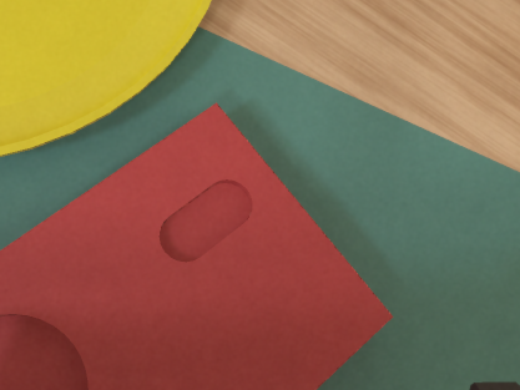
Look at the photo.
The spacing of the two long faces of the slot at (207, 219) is 0.5 inches.
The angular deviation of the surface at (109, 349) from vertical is 90 deg.
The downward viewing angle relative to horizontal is 70 deg.
